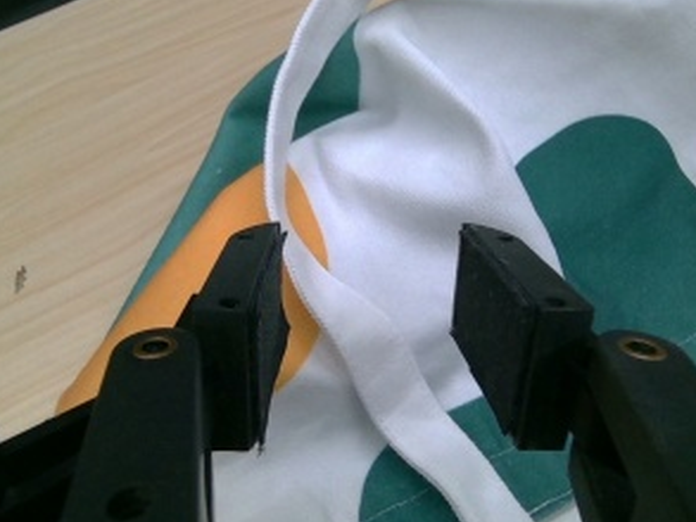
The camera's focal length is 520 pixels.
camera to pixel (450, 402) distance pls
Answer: 190 mm
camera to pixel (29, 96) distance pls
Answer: 335 mm
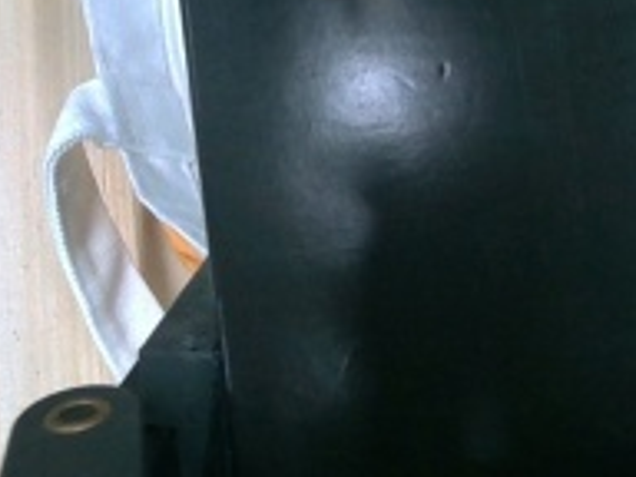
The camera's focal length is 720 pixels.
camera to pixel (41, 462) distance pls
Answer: 66 mm
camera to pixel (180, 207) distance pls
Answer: 209 mm
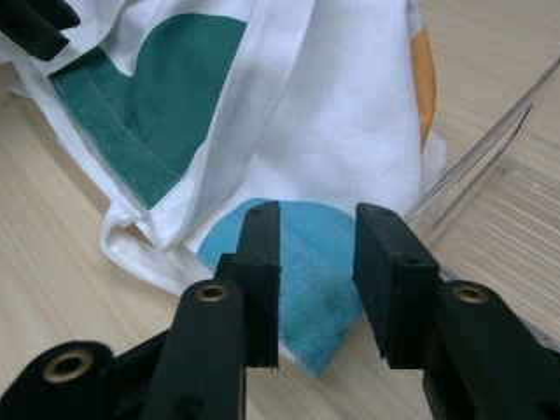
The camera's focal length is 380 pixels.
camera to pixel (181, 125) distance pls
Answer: 236 mm
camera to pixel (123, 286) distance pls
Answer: 201 mm
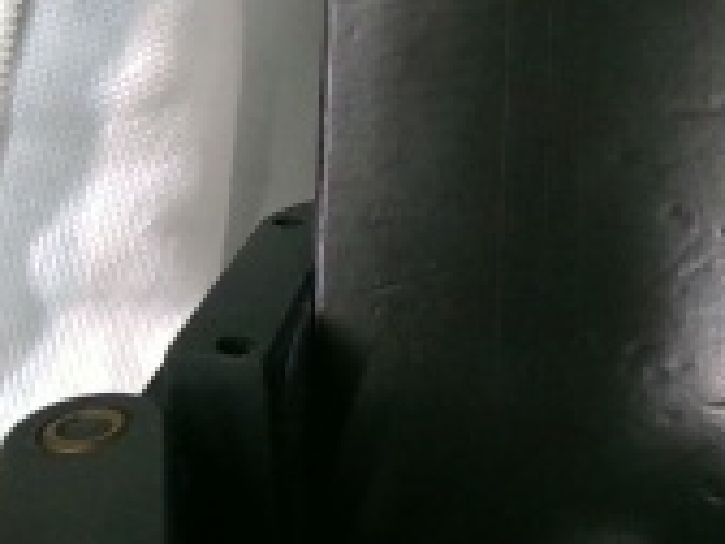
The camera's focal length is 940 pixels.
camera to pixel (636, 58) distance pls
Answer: 71 mm
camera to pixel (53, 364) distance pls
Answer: 143 mm
